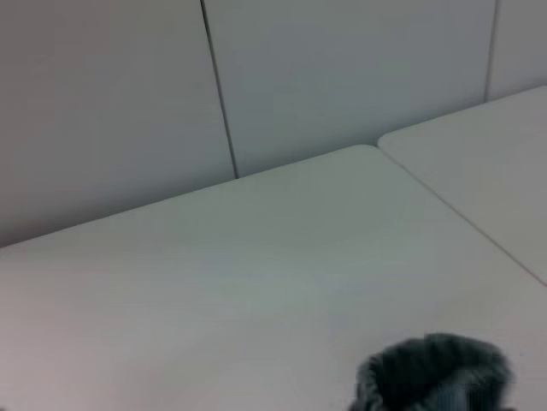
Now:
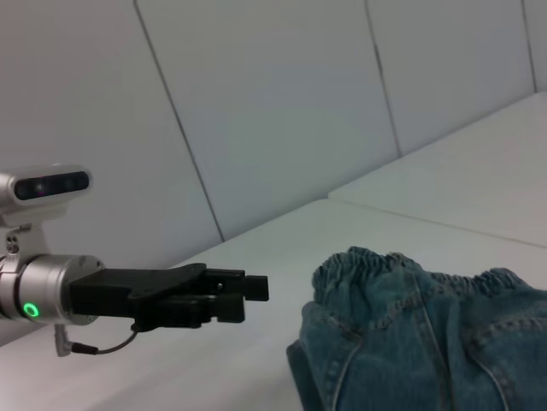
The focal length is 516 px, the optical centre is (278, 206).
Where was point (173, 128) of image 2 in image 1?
[192, 20]
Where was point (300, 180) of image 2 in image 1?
[350, 112]
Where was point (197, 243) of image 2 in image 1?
[202, 173]
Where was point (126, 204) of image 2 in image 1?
[115, 114]
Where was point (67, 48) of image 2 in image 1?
out of view
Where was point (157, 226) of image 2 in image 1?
[153, 146]
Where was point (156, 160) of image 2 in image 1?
[163, 62]
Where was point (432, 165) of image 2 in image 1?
[529, 134]
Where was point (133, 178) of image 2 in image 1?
[128, 82]
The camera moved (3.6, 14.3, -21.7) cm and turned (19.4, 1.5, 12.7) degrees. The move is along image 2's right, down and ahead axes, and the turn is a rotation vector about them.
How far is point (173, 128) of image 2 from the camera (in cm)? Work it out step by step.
In image 1: (192, 20)
Lens distortion: small
With the camera's turn undone = (192, 20) rotated by (-19.4, -1.5, -12.7) degrees = (165, 224)
Disparity in y = 224 − 128 = 96 px
Pixels from centre = 224 − 206 = 18 px
Depth = (focal length × move down − pixels from centre × move ahead) / disparity = (516 × 14.3 − 18 × (-21.7)) / 96 = (7378.8 − (-390.6)) / 96 = 7769.4 / 96 = 80.9 cm
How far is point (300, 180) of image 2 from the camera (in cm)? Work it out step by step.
In image 1: (350, 112)
Lens distortion: small
With the camera's turn undone = (350, 112) rotated by (-19.4, -1.5, -12.7) degrees = (333, 275)
Disparity in y = 275 − 180 = 95 px
Pixels from centre = 275 − 206 = 69 px
Depth = (focal length × move down − pixels from centre × move ahead) / disparity = (516 × 14.3 − 69 × (-21.7)) / 95 = (7378.8 − (-1497.3)) / 95 = 8876.1 / 95 = 93.4 cm
